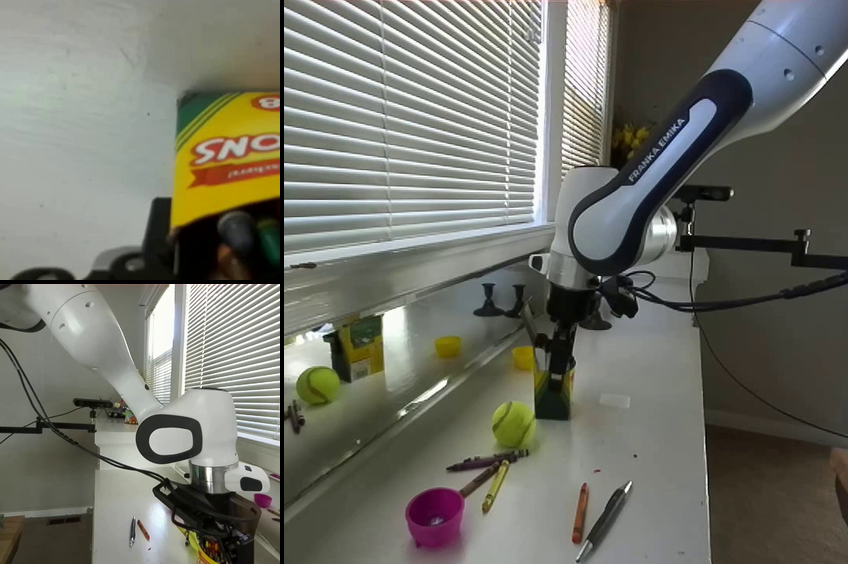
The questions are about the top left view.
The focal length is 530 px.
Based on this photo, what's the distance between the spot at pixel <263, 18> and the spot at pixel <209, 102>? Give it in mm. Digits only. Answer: 35
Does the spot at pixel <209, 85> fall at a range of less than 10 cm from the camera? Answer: No
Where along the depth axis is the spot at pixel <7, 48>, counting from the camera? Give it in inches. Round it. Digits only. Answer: 8
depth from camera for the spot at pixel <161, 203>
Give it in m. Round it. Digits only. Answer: 0.15
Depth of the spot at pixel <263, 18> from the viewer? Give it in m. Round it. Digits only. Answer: 0.18
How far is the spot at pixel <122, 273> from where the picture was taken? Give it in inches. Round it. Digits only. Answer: 5
